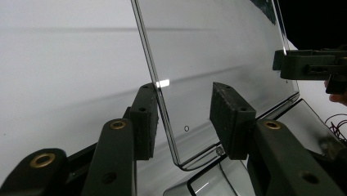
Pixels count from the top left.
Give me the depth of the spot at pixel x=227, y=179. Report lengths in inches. Its depth is about 5.8 in.
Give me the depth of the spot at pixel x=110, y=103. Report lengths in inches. Its depth is about 5.6 in.
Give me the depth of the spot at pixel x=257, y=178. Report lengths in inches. Its depth is about 2.5 in.
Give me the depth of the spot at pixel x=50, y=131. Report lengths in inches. Its depth is about 4.4 in.
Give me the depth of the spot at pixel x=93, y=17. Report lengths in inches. Its depth is about 7.4 in.
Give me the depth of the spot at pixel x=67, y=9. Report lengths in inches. Its depth is about 7.0 in.
